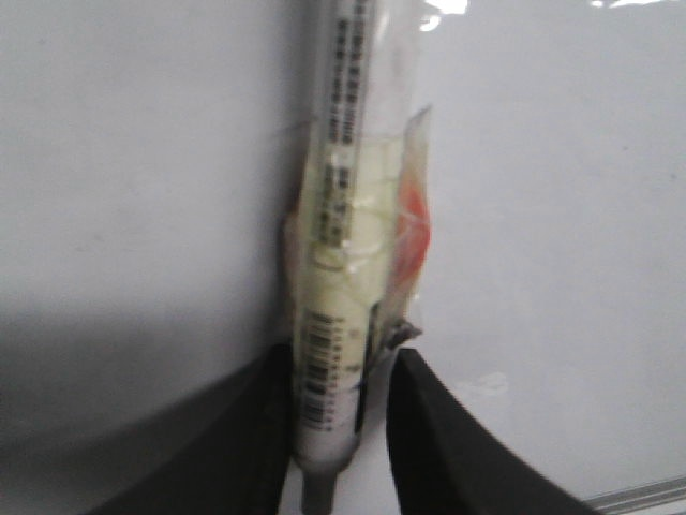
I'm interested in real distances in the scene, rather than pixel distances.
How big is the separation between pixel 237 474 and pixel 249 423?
0.043ft

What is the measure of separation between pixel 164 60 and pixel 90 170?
23 millimetres

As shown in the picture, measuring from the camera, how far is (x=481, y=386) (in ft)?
0.435

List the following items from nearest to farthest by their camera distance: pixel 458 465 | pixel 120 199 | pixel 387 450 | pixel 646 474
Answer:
pixel 458 465 → pixel 120 199 → pixel 387 450 → pixel 646 474

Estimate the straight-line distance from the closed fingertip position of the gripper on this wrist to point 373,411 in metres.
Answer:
0.013

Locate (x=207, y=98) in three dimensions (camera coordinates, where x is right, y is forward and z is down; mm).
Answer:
(-23, 91, -24)

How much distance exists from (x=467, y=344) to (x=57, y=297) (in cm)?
8.8

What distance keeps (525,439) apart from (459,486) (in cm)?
8.8

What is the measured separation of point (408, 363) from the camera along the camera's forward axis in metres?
0.104

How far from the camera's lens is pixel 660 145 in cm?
11.4

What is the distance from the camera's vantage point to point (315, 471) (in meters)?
0.097

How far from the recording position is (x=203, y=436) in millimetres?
78

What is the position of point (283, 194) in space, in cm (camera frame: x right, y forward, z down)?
(-1.1, 10.1, -0.8)

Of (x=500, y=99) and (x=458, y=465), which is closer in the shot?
(x=458, y=465)

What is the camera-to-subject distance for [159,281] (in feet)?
0.338

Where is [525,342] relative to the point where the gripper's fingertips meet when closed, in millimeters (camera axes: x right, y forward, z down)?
(45, 13, -7)

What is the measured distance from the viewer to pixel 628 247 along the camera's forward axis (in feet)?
0.405

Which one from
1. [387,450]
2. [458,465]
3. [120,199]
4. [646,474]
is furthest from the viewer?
[646,474]

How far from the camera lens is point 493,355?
0.129 m

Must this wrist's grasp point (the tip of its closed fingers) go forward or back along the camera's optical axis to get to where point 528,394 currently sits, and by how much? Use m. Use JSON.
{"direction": "forward", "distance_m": 0.021}

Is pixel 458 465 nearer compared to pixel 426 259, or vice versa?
pixel 458 465

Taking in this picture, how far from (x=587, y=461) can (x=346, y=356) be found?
105mm

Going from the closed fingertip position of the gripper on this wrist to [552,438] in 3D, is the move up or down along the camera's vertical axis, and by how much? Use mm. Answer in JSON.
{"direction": "down", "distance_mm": 22}

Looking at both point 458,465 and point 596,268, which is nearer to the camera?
point 458,465

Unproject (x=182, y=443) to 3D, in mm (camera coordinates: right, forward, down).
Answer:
(-36, 119, 46)

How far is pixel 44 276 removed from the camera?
0.321 ft

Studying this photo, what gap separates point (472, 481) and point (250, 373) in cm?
6.0
